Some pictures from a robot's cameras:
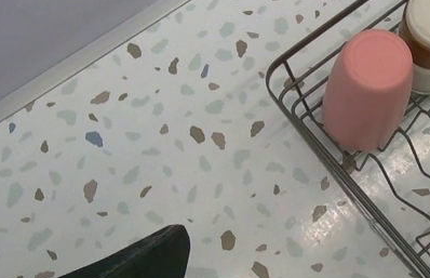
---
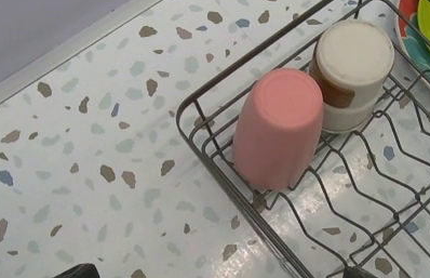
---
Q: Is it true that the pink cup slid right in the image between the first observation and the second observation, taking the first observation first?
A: No
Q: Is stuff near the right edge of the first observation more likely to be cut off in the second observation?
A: No
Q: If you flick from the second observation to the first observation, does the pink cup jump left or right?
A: Right
